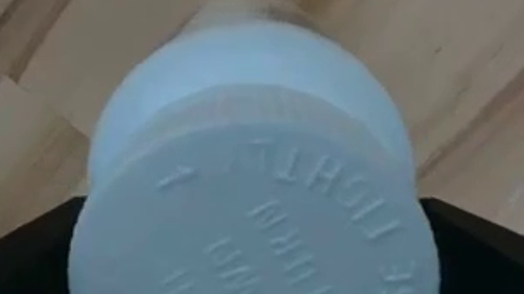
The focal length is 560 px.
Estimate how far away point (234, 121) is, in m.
0.071
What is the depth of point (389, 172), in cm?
7.3
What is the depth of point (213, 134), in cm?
7.2
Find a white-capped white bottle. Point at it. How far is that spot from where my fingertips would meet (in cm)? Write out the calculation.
Where the fingertips would meet: at (265, 228), depth ≈ 11.0 cm
White-capped white bottle: at (251, 267), depth ≈ 7.6 cm
Ahead = object depth − fingertip depth = 7.6 − 11.0 = -3.4 cm
Right of the fingertips ≈ -0.5 cm
Down from the fingertips ≈ -0.1 cm
Distance = √(ahead² + right² + down²) = √((-3.4)² + (-0.5)² + (-0.1)²) = 3.4 cm
